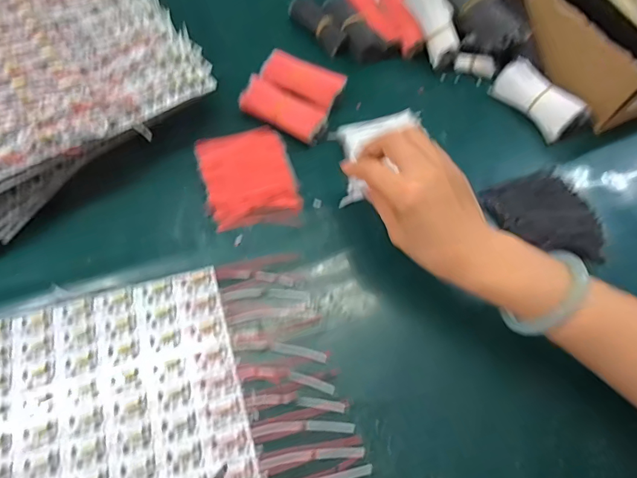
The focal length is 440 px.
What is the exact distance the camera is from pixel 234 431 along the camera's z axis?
1.125 feet

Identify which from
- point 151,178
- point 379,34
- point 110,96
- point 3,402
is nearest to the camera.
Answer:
point 3,402

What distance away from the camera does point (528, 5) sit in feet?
1.618

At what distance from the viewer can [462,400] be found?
37.7 centimetres

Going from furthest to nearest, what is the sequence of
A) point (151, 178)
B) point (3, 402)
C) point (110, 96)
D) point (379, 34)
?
point (379, 34), point (151, 178), point (110, 96), point (3, 402)

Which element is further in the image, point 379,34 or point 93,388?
point 379,34

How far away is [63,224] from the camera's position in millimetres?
403

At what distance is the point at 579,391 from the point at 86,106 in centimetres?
46.9

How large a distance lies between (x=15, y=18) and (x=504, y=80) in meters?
0.502

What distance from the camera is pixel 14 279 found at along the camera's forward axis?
0.365m

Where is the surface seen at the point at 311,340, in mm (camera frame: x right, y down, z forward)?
(-7, 84, 374)

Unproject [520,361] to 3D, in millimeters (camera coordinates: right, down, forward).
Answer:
(163, 99, 387)

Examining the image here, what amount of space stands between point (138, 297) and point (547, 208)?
0.386 metres

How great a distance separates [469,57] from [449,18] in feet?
0.167

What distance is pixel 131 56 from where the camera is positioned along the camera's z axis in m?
0.400

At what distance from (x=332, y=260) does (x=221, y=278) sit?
0.103 metres

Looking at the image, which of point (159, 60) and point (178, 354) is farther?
point (159, 60)

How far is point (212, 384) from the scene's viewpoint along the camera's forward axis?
35.5 cm

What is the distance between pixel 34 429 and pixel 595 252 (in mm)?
504

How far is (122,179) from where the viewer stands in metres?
0.440

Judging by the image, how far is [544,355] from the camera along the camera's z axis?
1.267ft

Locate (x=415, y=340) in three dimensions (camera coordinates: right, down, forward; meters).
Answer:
(0.080, 0.086, 0.390)

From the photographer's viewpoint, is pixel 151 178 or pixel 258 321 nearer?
pixel 258 321
